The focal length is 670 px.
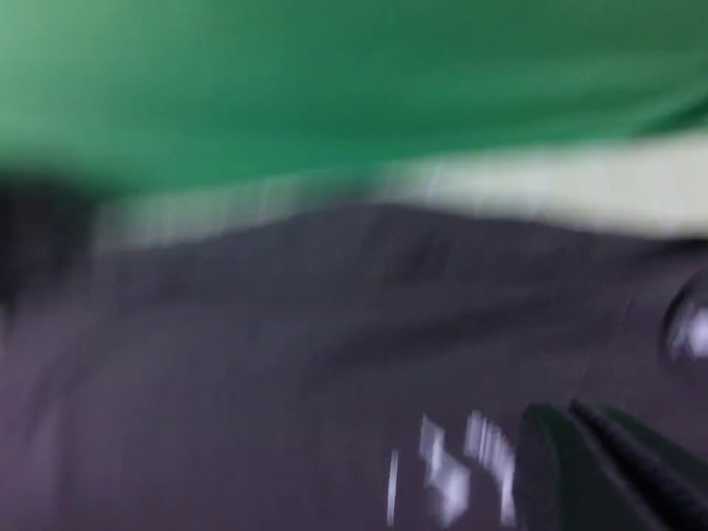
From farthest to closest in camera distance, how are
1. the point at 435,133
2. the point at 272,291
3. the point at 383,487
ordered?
1. the point at 435,133
2. the point at 272,291
3. the point at 383,487

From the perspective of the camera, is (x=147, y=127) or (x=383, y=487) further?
(x=147, y=127)

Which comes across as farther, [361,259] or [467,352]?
[361,259]

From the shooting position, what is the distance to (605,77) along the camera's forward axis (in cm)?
61.3

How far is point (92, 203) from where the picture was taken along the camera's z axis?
0.776 metres

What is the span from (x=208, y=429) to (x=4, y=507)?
14.9 cm

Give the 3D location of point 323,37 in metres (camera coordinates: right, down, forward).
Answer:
(-0.029, -0.217, 0.640)

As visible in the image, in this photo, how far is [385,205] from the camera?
63.4cm

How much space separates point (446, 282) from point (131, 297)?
0.294 meters

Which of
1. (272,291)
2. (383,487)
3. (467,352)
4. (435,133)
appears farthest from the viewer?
(435,133)

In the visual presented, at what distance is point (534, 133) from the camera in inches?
26.01

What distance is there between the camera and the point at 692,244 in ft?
1.623

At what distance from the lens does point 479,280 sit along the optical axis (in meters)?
0.515

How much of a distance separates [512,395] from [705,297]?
13.7cm

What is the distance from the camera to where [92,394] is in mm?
524

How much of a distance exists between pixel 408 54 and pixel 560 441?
0.584m

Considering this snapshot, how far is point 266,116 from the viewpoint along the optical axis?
2.314 feet

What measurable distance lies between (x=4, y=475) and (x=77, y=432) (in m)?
0.057

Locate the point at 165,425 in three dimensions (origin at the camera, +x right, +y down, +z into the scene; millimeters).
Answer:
(-137, 117, 480)

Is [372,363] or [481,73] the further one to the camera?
[481,73]

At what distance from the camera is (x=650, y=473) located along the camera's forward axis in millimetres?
89

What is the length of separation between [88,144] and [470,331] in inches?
20.75

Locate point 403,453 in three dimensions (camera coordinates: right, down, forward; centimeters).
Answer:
(3.1, 11.7, 41.5)
